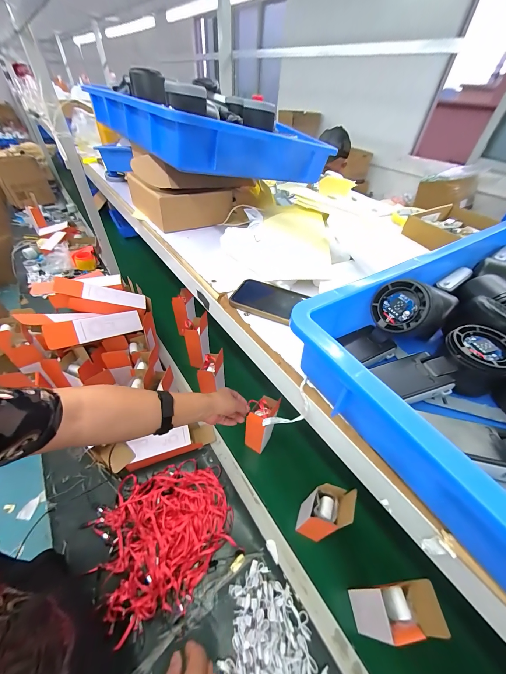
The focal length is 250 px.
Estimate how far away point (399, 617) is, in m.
0.425
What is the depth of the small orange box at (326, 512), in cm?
55.3
